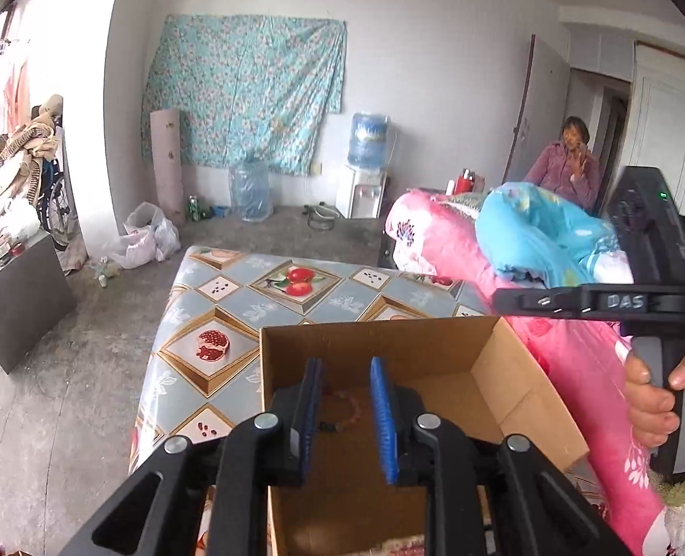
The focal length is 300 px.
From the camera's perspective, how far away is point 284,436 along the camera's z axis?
0.074 meters

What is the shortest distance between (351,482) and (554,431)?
9.11 inches

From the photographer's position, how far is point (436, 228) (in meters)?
0.783

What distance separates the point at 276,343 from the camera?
0.296 meters

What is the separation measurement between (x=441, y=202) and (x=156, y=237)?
1.429 metres

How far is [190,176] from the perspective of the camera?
177.6cm

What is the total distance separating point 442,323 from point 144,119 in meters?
2.082

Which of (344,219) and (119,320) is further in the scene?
(344,219)

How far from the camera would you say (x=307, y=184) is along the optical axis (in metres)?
2.065

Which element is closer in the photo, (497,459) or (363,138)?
(497,459)

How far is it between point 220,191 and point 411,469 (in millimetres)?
2150

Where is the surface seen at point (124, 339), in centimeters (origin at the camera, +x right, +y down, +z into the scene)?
(-85.2, 22.5, 90.4)

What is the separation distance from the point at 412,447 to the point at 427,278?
57.2 centimetres

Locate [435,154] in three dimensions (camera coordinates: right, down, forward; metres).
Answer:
(0.726, -0.976, 2.086)

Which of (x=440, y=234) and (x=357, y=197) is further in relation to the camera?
(x=357, y=197)

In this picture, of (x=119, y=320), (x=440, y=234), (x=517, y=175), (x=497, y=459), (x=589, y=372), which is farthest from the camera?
(x=517, y=175)

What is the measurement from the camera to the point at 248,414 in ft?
1.021

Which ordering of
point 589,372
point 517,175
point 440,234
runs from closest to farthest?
point 589,372
point 440,234
point 517,175

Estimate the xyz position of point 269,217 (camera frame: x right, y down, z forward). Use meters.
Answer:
(-0.499, -0.416, 1.945)

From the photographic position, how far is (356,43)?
1528 mm

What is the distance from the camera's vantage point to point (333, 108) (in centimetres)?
178.2

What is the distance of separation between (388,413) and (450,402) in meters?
0.330

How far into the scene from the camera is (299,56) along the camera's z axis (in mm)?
1516
